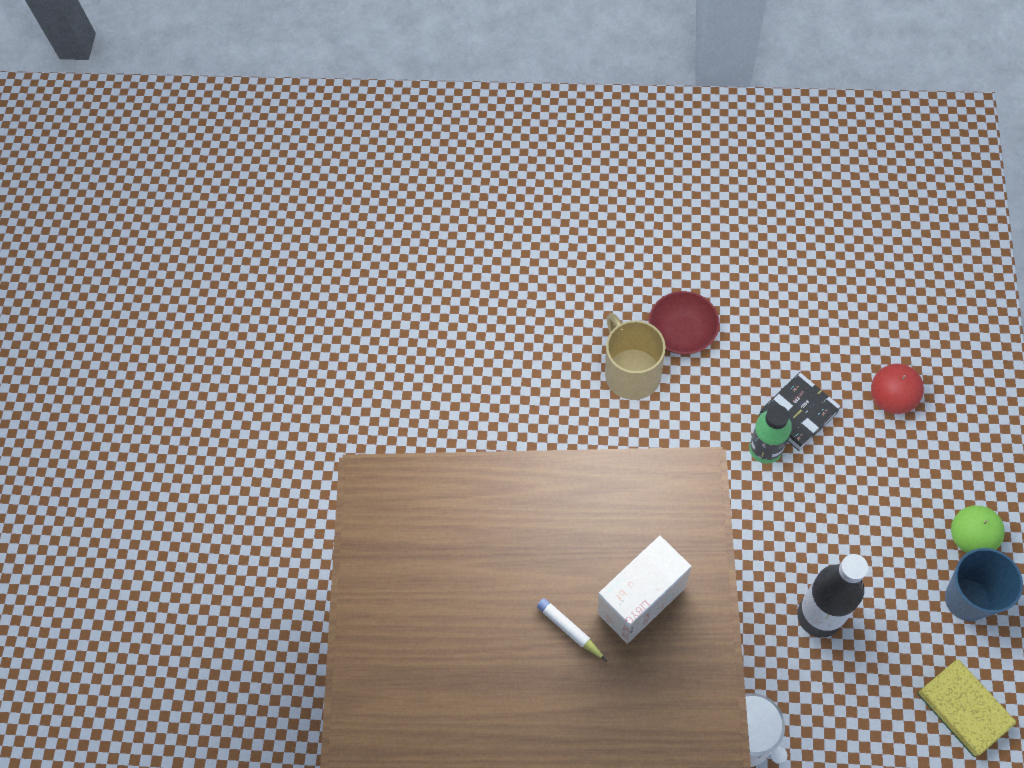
1. Give the depth of the bottle seen at (770, 434) relative to the camera.
Options: 2.64 m | 1.65 m
1.65 m
2. Edge to edge, how wide is the sponge seen at (966, 708)?
Options: 0.70 m | 0.33 m | 0.15 m | 0.07 m
0.07 m
3. The sponge seen at (966, 708) — depth?
Options: 6.93 m | 3.28 m | 1.55 m
1.55 m
